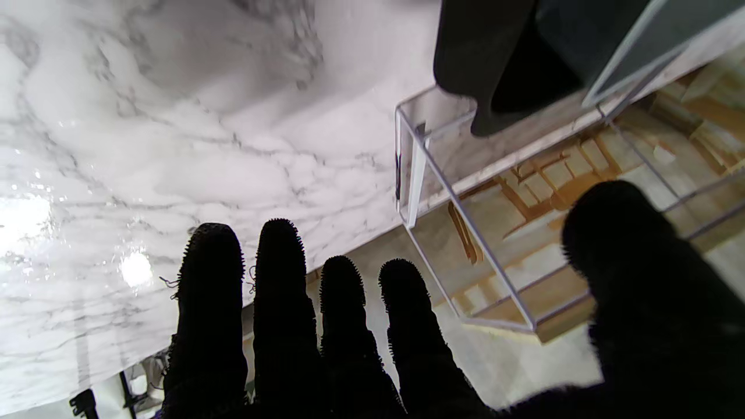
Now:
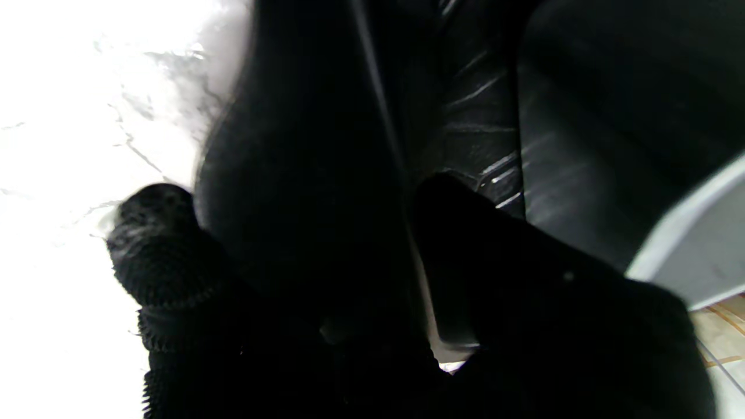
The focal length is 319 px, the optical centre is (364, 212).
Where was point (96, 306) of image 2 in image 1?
[168, 128]
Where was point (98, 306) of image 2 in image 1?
[169, 128]
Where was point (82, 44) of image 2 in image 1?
out of view
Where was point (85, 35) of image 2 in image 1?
out of view
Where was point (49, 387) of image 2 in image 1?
[115, 244]
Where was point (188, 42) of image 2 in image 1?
out of view
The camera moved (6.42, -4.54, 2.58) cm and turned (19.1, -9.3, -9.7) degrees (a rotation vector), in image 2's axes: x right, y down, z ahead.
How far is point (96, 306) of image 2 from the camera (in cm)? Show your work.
In image 1: (168, 128)
Lens distortion: small
Corrected for the turn = (168, 128) rotated by (-19.1, 9.3, 9.7) degrees = (246, 214)
Disparity in x = 246 − 96 = 150 px
Pixels from centre = 246 − 364 = -118 px
Depth = (focal length × move right − pixels from centre × move ahead) ÷ disparity = (319 × 6.42 − (-118) × 2.58) ÷ 150 = (2047.98 − (-304.44)) ÷ 150 = 2352.42 ÷ 150 = 15.7 cm
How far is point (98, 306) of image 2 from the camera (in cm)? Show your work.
In image 1: (169, 128)
Lens distortion: small
Corrected for the turn = (169, 128) rotated by (-19.1, 9.3, 9.7) degrees = (247, 214)
Disparity in x = 247 − 98 = 149 px
Pixels from centre = 247 − 364 = -117 px
Depth = (focal length × move right − pixels from centre × move ahead) ÷ disparity = (319 × 6.42 − (-117) × 2.58) ÷ 149 = (2047.98 − (-301.86)) ÷ 149 = 2349.84 ÷ 149 = 15.8 cm
